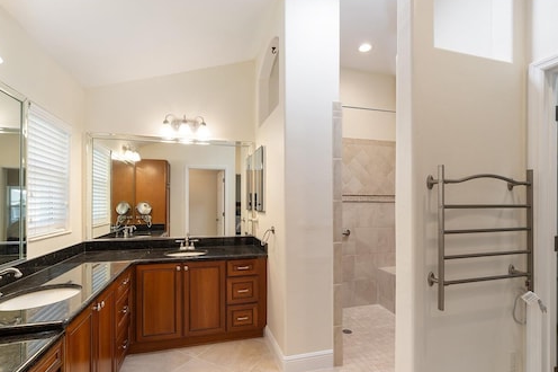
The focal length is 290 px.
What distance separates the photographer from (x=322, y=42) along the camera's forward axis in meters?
2.47

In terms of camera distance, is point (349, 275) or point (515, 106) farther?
point (349, 275)

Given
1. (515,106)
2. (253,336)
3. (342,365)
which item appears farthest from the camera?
(253,336)

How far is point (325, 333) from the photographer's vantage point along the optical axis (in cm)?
235

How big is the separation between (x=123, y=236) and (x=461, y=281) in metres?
3.16

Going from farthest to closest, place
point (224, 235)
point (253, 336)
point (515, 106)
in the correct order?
point (224, 235), point (253, 336), point (515, 106)

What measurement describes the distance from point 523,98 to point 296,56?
5.04 ft

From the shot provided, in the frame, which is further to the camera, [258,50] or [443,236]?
[258,50]

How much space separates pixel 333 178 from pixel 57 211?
8.11 feet

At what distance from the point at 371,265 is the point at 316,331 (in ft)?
5.87

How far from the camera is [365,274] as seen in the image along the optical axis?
3.83 metres

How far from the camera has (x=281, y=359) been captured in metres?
2.31

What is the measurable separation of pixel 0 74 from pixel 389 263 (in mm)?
4203

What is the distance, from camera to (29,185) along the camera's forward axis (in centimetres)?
224

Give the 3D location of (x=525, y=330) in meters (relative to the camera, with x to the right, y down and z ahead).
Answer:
(1.49, 0.88, 1.71)

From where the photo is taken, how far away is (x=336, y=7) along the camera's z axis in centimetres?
254

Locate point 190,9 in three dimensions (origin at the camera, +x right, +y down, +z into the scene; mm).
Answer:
(-683, -1351, 2381)

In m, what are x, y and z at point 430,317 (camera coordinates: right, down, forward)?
(0.81, 0.71, 1.53)

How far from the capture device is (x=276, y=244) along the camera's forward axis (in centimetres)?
257

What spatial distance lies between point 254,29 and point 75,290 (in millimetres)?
2614

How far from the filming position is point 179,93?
11.1 ft

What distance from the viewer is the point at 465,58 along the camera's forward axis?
170 cm

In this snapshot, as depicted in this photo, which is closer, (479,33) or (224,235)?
(479,33)
